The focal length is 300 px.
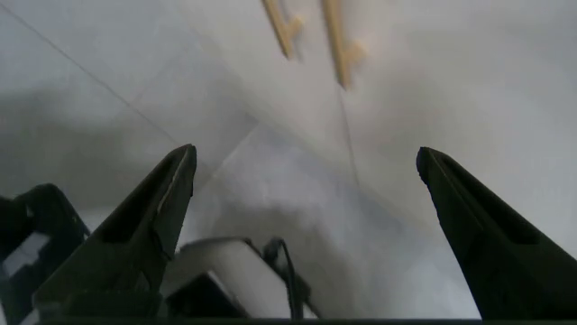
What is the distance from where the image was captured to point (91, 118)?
59.0 cm

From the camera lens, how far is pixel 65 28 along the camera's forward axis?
48.0cm

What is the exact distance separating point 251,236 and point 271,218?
0.085m

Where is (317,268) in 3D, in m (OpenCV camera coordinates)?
(0.077, 0.276, 0.771)

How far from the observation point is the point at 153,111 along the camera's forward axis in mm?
668

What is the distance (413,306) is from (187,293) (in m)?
0.565

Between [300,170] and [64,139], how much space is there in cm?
57.8

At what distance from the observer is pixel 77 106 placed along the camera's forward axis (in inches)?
22.05

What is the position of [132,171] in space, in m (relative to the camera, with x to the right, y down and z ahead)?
(-0.385, 0.023, 0.728)

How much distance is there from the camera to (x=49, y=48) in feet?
1.582

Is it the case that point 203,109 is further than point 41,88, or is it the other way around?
point 203,109

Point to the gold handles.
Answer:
(338,41)

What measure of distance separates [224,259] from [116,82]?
1.659 ft

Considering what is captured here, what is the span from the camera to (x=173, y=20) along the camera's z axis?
579mm

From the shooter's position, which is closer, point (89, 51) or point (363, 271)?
point (89, 51)

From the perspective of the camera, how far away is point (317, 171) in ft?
2.881

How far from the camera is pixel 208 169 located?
95.1 centimetres
